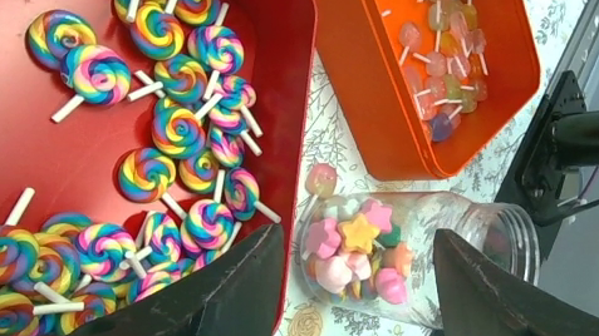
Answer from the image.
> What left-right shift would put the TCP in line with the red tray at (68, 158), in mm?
left 129 mm
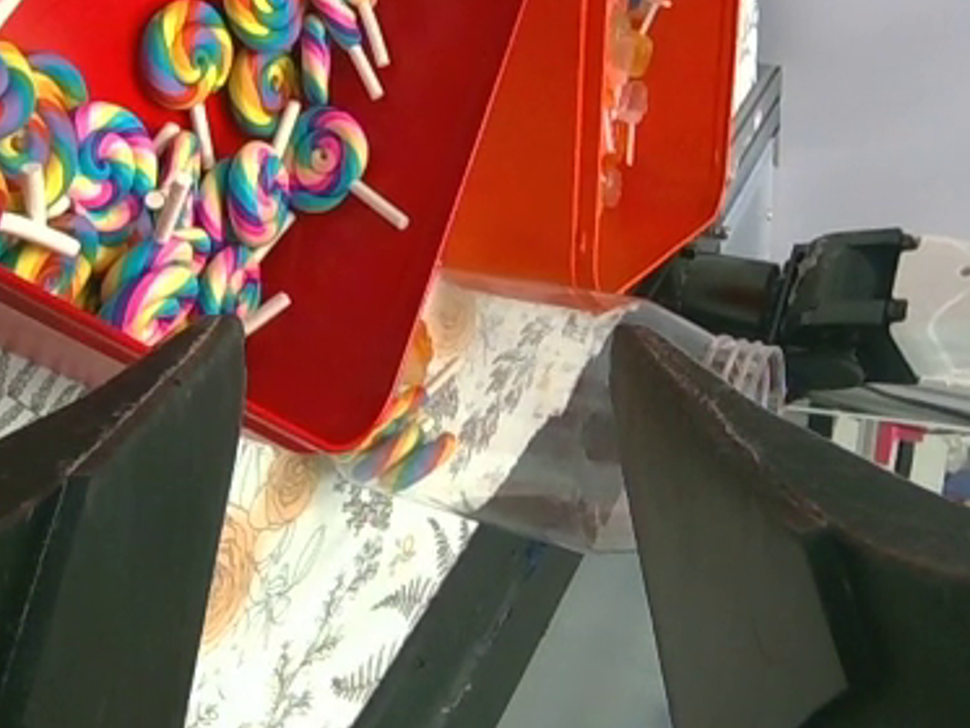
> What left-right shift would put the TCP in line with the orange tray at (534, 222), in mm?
right 35 mm
